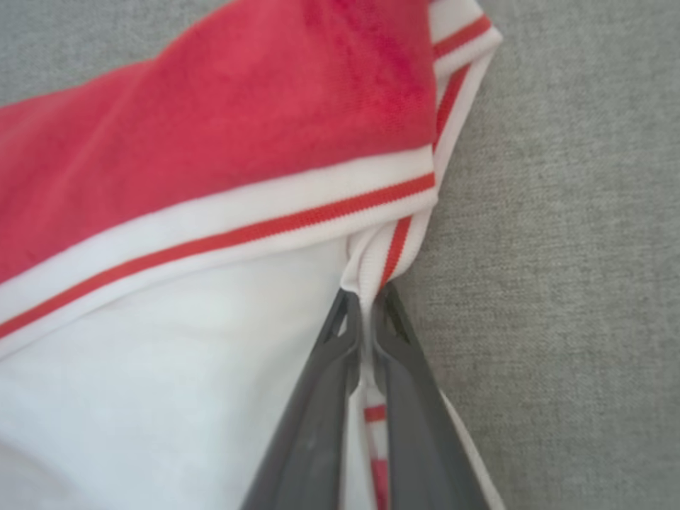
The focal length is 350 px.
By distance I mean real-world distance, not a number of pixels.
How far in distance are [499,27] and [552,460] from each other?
0.12 metres

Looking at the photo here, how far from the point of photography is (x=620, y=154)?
0.267 ft

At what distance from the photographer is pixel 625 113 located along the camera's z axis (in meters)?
0.08

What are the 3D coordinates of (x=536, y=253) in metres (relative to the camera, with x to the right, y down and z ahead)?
(0.051, -0.001, 0.086)

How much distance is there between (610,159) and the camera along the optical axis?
0.08 m

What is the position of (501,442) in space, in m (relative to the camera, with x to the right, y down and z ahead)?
(0.044, 0.051, 0.087)

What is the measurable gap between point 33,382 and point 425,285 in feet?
0.43

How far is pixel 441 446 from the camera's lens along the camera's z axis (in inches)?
2.14

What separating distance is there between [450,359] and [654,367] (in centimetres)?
5.2

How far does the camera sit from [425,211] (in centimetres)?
9.0

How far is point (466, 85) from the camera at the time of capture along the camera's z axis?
0.09 m

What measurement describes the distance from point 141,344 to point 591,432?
0.13 m

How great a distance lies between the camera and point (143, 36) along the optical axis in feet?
0.40

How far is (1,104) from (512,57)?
0.17 meters

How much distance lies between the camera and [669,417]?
7.6 cm

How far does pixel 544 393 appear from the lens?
8.4 cm

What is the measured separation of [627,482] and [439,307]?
6.9 cm

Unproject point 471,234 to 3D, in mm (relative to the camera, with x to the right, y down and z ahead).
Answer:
(35, -6, 90)

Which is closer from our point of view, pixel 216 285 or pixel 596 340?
pixel 596 340
